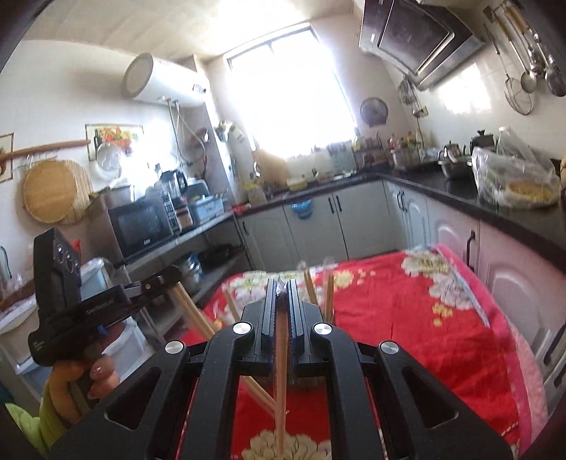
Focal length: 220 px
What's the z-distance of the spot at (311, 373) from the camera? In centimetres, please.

Depth: 6.5 cm.

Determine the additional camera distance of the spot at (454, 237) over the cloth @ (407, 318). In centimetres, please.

About 18.6 cm.

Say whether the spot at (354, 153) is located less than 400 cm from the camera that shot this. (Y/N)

Y

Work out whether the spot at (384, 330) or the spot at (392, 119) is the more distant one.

It's the spot at (392, 119).

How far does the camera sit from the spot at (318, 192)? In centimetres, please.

Close to 164.3 cm.

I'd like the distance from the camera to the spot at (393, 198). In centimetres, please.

Its depth is about 135.0 cm.

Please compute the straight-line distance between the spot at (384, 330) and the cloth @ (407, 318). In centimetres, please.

Estimated: 5.4 cm.

